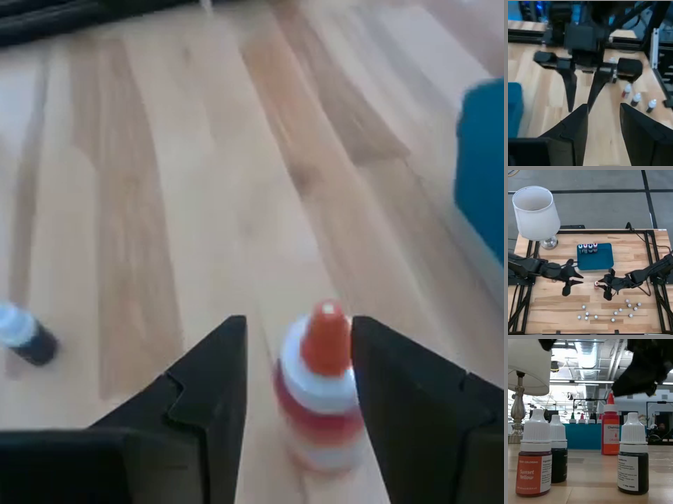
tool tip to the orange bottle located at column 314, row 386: 24 mm
